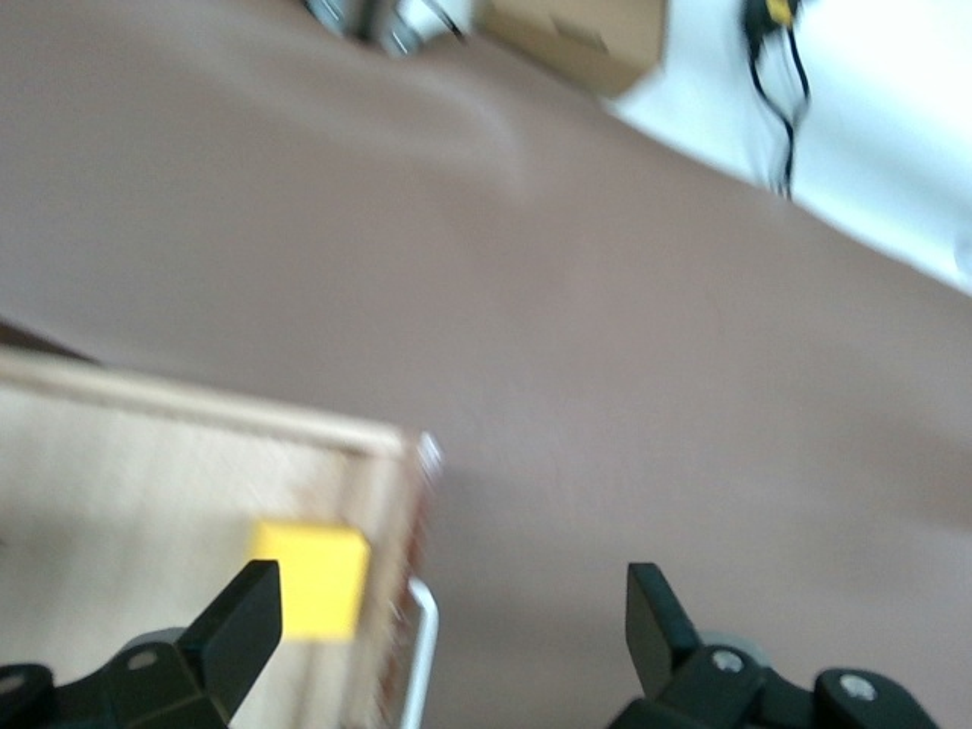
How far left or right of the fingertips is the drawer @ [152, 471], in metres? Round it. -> left 0.17
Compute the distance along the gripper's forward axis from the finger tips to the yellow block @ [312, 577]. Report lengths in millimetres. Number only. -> 133
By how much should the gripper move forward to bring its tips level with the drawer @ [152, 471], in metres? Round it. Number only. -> 0.14
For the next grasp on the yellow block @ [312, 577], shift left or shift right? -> left
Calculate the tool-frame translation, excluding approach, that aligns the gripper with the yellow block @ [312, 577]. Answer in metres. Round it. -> left 0.08 / down 0.06
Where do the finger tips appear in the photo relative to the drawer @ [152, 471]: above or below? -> below
